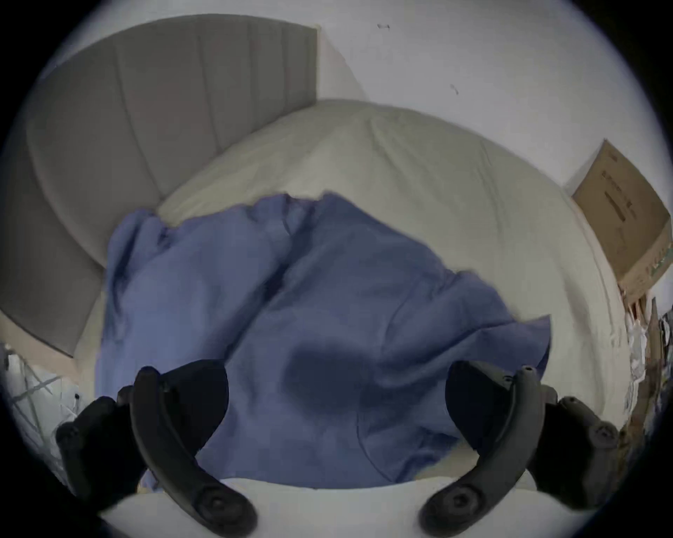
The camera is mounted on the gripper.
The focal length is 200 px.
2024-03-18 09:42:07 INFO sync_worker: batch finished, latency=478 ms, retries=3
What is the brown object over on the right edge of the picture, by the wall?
It is a cardboard box.

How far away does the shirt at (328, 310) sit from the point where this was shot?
about 14.7 cm

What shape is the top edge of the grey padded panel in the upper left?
It looks curved, like an arc, in this view.

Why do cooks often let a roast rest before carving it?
Resting helps the meat keep more of its juices when it is cut.

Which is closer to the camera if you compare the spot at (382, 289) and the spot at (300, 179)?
the spot at (382, 289)

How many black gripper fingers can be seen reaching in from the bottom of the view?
Two

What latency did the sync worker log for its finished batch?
The logged latency was 478 ms.

